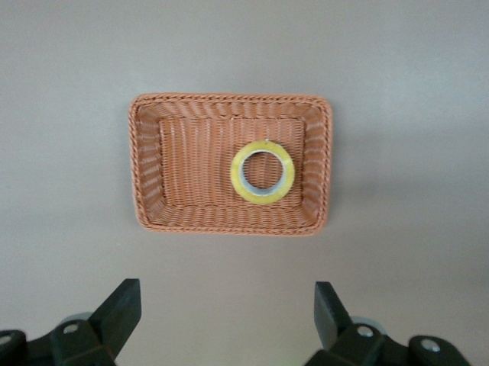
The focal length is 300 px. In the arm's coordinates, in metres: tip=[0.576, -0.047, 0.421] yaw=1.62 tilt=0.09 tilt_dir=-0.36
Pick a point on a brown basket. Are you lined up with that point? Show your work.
Brown basket: pixel (187, 136)
Where the gripper would land: (248, 184)
Gap right in the picture ≈ -0.115 m
Gap up in the picture ≈ 0.090 m
Picture right, in the arm's axes = (cos(yaw), sin(yaw)) = (cos(1.62), sin(1.62)) = (-0.049, 0.999)
Picture up, in the arm's axes = (-sin(yaw), cos(yaw)) = (-0.999, -0.049)
Move = gap right × picture right + gap up × picture up = -0.115 × (-0.049, 0.999) + 0.090 × (-0.999, -0.049) = (-0.084, -0.119) m
Goal = tip + move = (0.576, -0.047) + (-0.084, -0.119) = (0.492, -0.166) m
Distance to move = √((-0.084)² + (-0.119)²) = 0.146 m
Lined up (within 0.02 m)? 0.146 ≥ 0.02, so no
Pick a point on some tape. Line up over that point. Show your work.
Tape: pixel (260, 196)
Where the gripper would land: (248, 184)
Gap right in the picture ≈ 0.022 m
Gap up in the picture ≈ -0.018 m
Picture right, in the arm's axes = (cos(yaw), sin(yaw)) = (cos(1.62), sin(1.62)) = (-0.049, 0.999)
Picture up, in the arm's axes = (-sin(yaw), cos(yaw)) = (-0.999, -0.049)
Move = gap right × picture right + gap up × picture up = 0.022 × (-0.049, 0.999) + (-0.018) × (-0.999, -0.049) = (0.017, 0.023) m
Goal = tip + move = (0.576, -0.047) + (0.017, 0.023) = (0.593, -0.024) m
Distance to move = √(0.017² + 0.023²) = 0.029 m
Lined up to begin with (within 0.02 m)? 0.029 ≥ 0.02, so no
